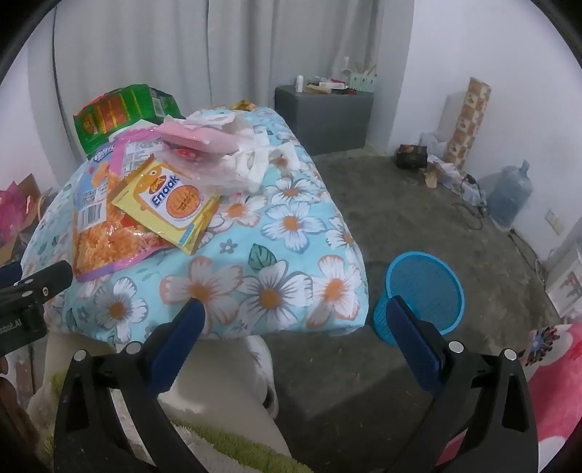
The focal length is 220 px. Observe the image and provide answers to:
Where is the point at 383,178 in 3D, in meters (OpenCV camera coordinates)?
(0.504, -0.373, 1.185)

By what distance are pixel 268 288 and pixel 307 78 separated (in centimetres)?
148.4

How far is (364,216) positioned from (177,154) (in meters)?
0.86

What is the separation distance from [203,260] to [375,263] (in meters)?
0.72

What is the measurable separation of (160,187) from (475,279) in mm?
1108

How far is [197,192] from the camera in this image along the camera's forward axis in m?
0.20

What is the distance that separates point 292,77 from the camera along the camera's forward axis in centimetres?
116.9

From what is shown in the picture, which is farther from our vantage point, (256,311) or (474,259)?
(474,259)

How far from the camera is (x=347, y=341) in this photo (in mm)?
604

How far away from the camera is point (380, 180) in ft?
3.82

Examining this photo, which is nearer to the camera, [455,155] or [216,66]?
[216,66]

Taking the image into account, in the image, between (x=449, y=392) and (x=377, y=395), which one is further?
(x=377, y=395)

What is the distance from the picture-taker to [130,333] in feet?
0.42

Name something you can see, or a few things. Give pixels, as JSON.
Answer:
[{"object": "blue mesh bin", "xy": [424, 291]}]

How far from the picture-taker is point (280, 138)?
0.34 meters

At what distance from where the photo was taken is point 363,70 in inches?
42.41

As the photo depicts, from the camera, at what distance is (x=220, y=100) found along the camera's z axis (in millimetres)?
1020

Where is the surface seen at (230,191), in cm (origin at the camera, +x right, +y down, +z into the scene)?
(-6.6, -5.3, 22.0)
